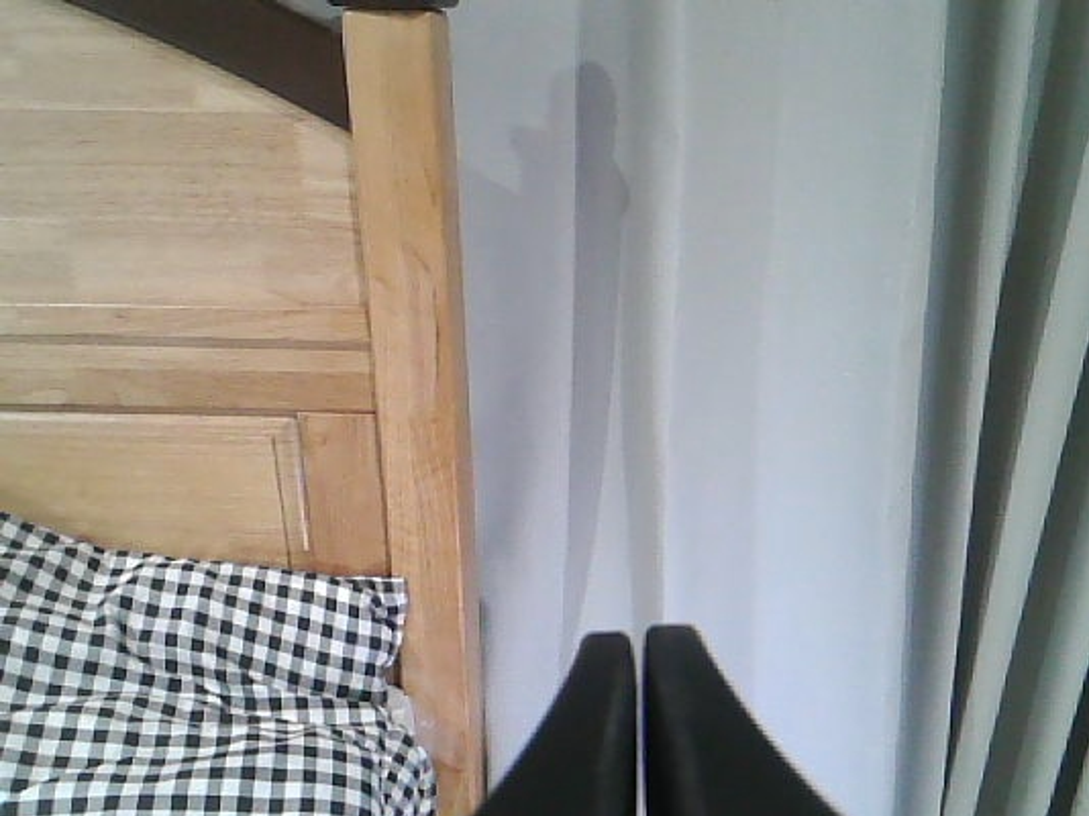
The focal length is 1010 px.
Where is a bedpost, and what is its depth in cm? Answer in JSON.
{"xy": [396, 52], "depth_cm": 69.5}
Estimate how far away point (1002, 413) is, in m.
1.014
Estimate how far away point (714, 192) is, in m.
0.823
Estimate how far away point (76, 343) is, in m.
0.791
